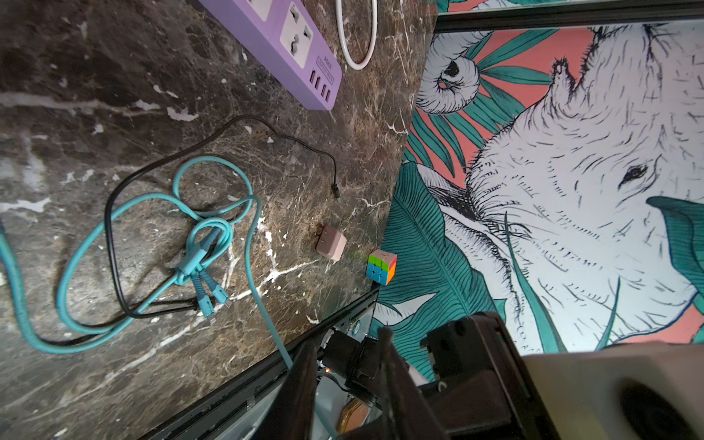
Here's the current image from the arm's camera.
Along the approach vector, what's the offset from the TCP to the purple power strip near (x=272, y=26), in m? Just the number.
0.166

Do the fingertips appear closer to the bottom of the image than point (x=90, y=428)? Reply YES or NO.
NO

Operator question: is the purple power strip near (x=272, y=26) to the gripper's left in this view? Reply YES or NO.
YES

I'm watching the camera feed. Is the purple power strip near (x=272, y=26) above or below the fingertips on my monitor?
above

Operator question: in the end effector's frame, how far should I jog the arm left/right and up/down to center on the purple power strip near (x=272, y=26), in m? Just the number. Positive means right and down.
[-0.056, -0.122]

